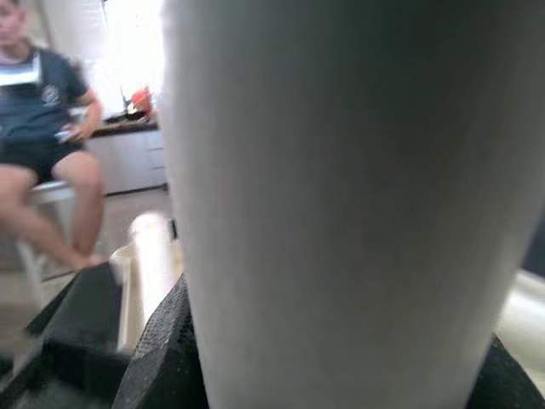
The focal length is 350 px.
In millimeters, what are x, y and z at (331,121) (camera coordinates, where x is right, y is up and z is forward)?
(7, 9, 39)

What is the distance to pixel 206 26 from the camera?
0.039 m

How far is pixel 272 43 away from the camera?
0.121 ft

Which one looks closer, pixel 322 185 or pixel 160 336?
pixel 322 185

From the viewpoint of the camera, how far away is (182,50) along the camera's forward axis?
41mm

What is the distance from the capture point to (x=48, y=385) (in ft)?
0.953

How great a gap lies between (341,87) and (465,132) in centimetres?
1.5

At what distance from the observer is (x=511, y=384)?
0.060 metres

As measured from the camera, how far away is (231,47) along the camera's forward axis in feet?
0.126

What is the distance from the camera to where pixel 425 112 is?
0.038m

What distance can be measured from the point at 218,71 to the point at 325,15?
1.3 centimetres

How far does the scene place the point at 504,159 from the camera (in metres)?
0.042

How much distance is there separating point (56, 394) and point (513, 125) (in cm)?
35.4

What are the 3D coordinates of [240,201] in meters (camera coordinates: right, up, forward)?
(-0.004, 0.000, 0.045)

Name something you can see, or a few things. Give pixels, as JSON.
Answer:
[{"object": "person", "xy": [43, 144]}]

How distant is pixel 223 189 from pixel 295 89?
0.052ft
